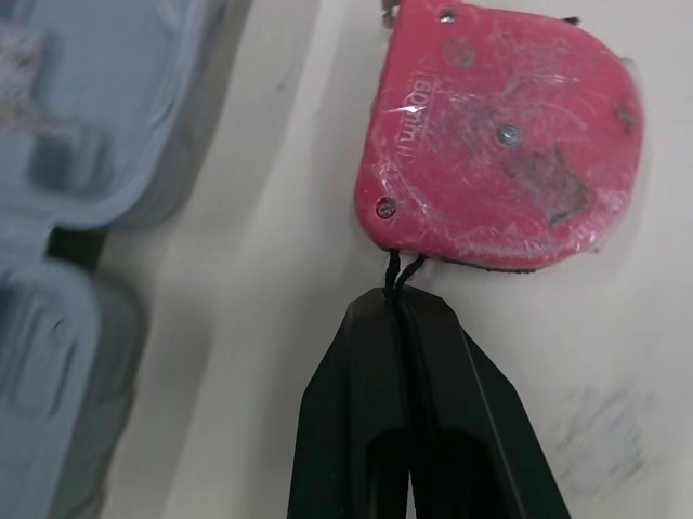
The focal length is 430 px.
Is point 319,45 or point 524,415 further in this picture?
point 319,45

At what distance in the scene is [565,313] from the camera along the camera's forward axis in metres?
0.096

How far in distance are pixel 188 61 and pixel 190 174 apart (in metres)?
0.028

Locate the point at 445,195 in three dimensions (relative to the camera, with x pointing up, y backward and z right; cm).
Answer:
(1.3, -8.6, 2.0)

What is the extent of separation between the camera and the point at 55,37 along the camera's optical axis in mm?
114

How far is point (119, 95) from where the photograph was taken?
0.109 meters

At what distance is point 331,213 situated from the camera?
0.345ft

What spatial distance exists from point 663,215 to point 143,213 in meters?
0.119

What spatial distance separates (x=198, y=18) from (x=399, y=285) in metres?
0.075

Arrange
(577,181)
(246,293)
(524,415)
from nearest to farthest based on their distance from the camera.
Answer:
(524,415) → (577,181) → (246,293)

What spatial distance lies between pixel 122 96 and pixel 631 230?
128 millimetres

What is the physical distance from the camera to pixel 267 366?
10.2 centimetres

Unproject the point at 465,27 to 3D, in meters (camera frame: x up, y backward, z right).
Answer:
(0.049, -0.090, 0.025)

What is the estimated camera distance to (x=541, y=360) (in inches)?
3.76

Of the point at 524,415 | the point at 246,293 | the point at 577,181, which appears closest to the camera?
the point at 524,415

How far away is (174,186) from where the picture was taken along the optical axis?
0.104 meters

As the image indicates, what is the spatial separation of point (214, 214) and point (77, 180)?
34 millimetres

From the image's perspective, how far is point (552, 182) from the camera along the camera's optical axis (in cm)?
8.5

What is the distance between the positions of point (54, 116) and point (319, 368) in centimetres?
9.9

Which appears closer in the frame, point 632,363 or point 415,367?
point 415,367

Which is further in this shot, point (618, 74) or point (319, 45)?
point (319, 45)

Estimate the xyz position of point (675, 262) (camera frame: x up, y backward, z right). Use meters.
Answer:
(0.000, -0.095, 0.074)

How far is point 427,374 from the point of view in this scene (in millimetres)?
65
